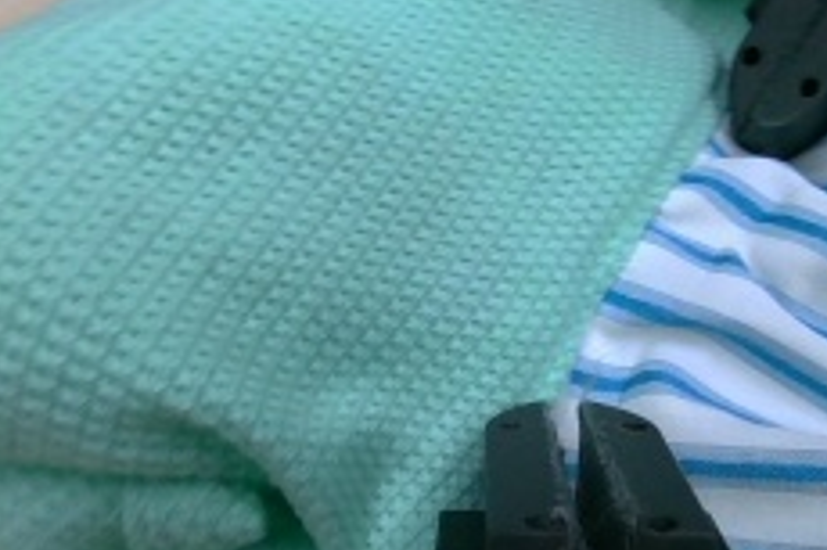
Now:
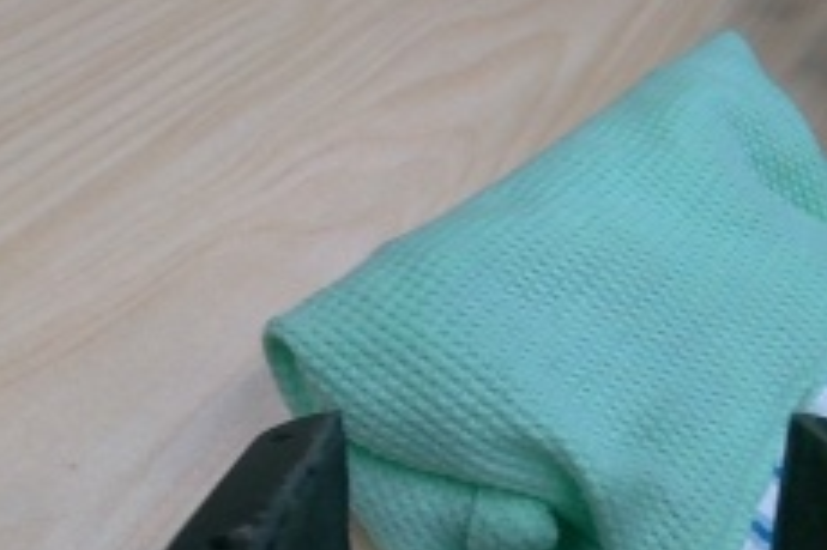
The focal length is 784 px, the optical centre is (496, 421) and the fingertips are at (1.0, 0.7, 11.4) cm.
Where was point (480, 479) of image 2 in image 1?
[114, 471]
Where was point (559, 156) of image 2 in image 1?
out of view
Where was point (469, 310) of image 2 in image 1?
[36, 196]
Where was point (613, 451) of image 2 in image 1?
[317, 392]
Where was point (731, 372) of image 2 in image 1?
[507, 240]
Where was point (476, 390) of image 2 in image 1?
[60, 340]
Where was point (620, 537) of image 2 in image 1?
[336, 522]
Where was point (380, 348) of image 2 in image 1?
out of view
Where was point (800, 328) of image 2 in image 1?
[602, 163]
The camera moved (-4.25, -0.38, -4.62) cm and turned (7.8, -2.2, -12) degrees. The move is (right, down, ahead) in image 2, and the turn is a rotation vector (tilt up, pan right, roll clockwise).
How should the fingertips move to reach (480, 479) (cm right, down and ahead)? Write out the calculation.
In image 1: (114, 471)
Lens distortion: small
Corrected for the turn = (114, 471) rotated by (-7.8, 2.2, 12) degrees = (133, 499)
Disparity in x = 133 − 480 = -347 px
Pixels from centre = 133 − 496 = -363 px
Depth = (focal length × move right − pixels from centre × move ahead) / disparity = (784 × (-4.25) − (-363) × (-4.62)) / (-347) = (-3332 − 1677.06) / (-347) = -5009.06 / (-347) = 14.4 cm
Right of the camera = (x − centre x) × depth / focal length = (480 − 496) × 14.4 / 784 = -0.3 cm
Down from the camera = (y − centre y) × depth / focal length = (479 − 421) × 14.4 / 784 = 1.1 cm
Offset = (right, down, depth) − fingertips = (-0.3, 1.1, 14.4) − (1.0, 0.7, 11.4) = (-1.3, 0.4, 3.0) cm
Between the fingers? no
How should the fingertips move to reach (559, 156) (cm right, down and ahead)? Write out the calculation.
In image 1: out of view, so can't triangulate
Estimated depth ≈ 16.9 cm
Right of the camera = (x − centre x) × depth / focal length = (559 − 496) × 16.9 / 784 = 1.4 cm
Down from the camera = (y − centre y) × depth / focal length = (156 − 421) × 16.9 / 784 = -5.7 cm
Offset = (right, down, depth) − fingertips = (1.4, -5.7, 16.9) − (1.0, 0.7, 11.4) = (0.4, -6.4, 5.5) cm
Between the fingers? no
